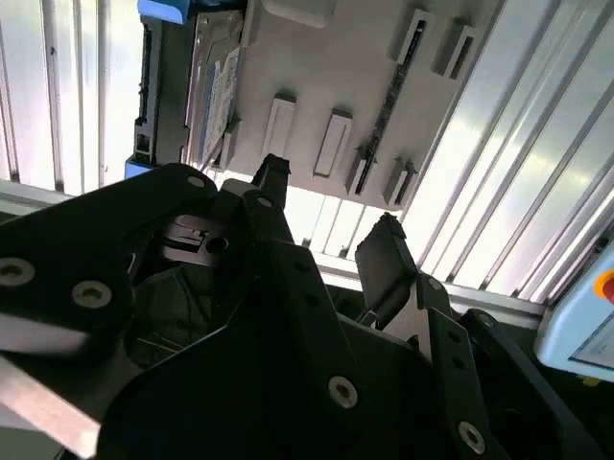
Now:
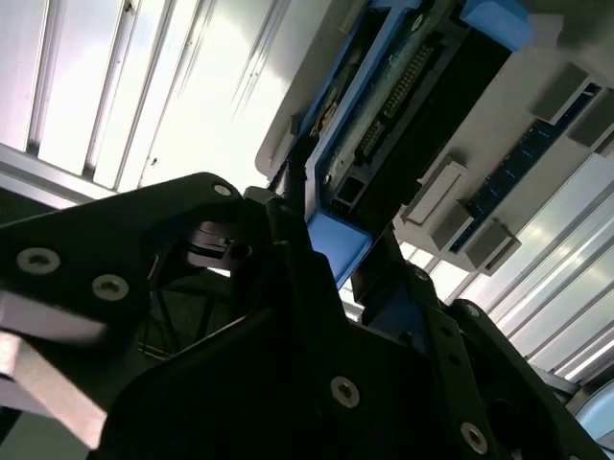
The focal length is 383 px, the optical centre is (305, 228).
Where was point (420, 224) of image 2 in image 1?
[327, 176]
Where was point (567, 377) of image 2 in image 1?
[532, 298]
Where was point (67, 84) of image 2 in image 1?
[25, 121]
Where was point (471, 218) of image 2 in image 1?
[363, 161]
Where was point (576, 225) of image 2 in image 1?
[480, 150]
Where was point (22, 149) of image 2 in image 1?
[8, 178]
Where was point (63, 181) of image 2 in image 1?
[44, 198]
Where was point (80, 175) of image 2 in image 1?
[52, 190]
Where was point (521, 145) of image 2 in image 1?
[391, 87]
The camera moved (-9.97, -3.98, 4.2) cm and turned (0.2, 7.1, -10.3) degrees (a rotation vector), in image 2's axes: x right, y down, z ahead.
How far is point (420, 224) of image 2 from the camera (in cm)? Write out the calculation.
Same point in image 1: (327, 176)
Lens distortion: small
Corrected for the turn = (327, 176) rotated by (-0.2, -7.1, 10.3) degrees = (289, 178)
Parallax in x = 289 - 420 = -131 px
Pixels from centre = 289 - 305 = -16 px
Depth = (focal length * move right - pixels from centre * move ahead) / parallax = (383 * (-9.97) - (-16) * 4.2) / (-131) = (-3818.51 - (-67.2)) / (-131) = -3751.31 / (-131) = 28.6 cm
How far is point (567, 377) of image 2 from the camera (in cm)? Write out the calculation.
Same point in image 1: (532, 298)
Lens distortion: small
Corrected for the turn = (532, 298) rotated by (-0.2, -7.1, 10.3) degrees = (457, 328)
Parallax in x = 457 - 567 = -110 px
Pixels from centre = 457 - 305 = 152 px
Depth = (focal length * move right - pixels from centre * move ahead) / parallax = (383 * (-9.97) - 152 * 4.2) / (-110) = (-3818.51 - 638.4) / (-110) = -4456.91 / (-110) = 40.5 cm
